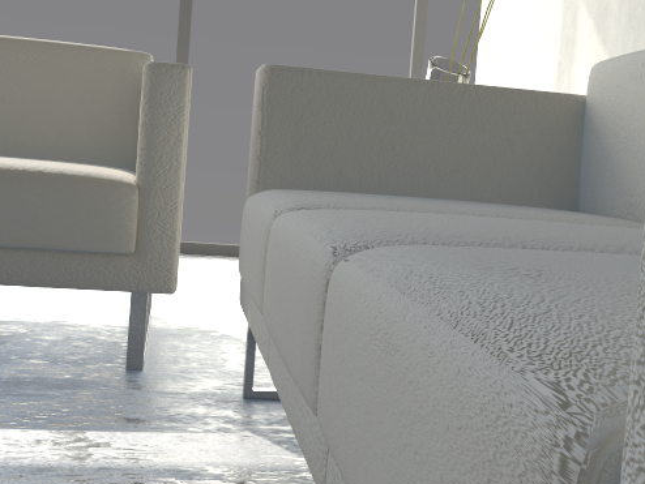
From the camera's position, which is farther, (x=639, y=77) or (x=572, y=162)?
(x=572, y=162)

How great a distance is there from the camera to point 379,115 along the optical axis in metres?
2.05

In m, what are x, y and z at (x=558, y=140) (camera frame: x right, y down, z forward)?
(0.43, -0.19, 2.10)

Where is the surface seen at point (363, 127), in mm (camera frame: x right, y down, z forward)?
(73, -203, 2051)

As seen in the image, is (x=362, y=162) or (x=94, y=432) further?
(x=362, y=162)

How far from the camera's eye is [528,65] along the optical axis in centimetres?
325

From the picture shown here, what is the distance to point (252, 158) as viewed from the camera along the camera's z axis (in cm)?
205

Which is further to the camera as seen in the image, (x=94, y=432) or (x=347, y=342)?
(x=94, y=432)

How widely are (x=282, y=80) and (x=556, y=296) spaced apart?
1547 millimetres

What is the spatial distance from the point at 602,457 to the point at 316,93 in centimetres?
172

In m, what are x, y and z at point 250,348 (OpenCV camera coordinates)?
(-0.13, 0.19, 2.06)

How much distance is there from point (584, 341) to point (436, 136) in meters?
1.66

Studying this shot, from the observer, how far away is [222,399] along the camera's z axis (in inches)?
80.8

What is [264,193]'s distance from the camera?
1824 millimetres

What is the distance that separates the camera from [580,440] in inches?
14.1

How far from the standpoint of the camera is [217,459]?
65.1 inches

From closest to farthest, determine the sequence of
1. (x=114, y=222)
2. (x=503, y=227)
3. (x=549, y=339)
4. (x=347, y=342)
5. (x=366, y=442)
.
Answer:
1. (x=549, y=339)
2. (x=366, y=442)
3. (x=347, y=342)
4. (x=503, y=227)
5. (x=114, y=222)

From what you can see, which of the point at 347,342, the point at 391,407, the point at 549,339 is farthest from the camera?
the point at 347,342

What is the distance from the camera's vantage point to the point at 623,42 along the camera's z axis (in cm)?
254

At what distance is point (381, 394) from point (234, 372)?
1.72 m

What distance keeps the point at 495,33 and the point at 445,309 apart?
10.5 feet

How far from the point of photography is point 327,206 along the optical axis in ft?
4.98

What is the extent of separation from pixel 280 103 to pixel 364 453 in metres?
1.43
